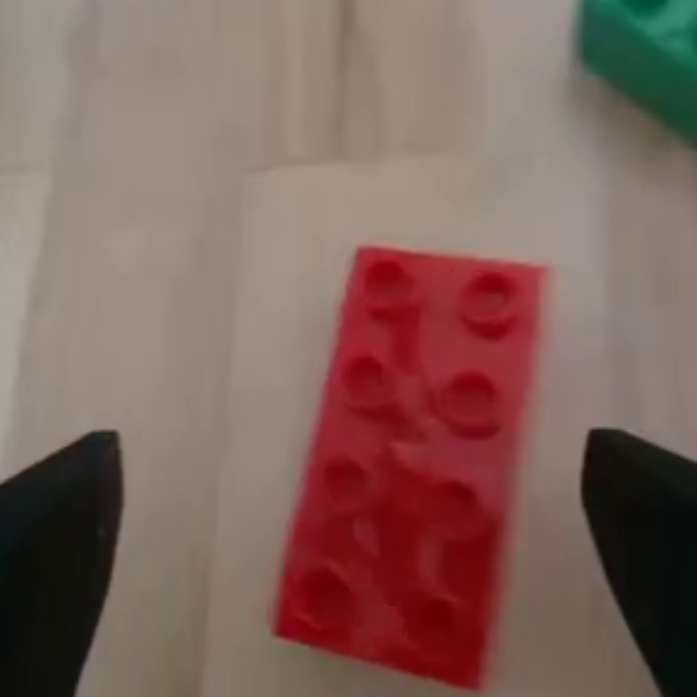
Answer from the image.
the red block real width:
2.8 cm.
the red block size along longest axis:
5.9 cm.
